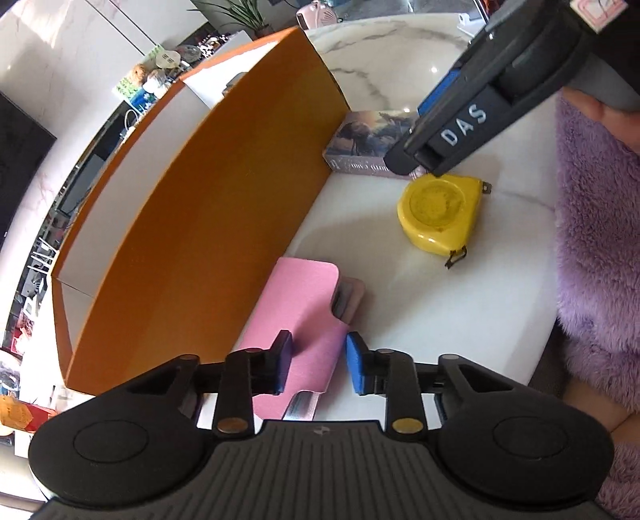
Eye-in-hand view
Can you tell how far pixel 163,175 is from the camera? It's 14.1 centimetres away.
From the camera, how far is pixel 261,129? Around 17.9 centimetres.
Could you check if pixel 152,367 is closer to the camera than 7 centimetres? no
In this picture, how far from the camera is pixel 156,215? Somewhere near 14.3 centimetres.
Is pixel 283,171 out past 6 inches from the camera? yes
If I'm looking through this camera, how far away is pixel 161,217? Close to 14.6 centimetres.
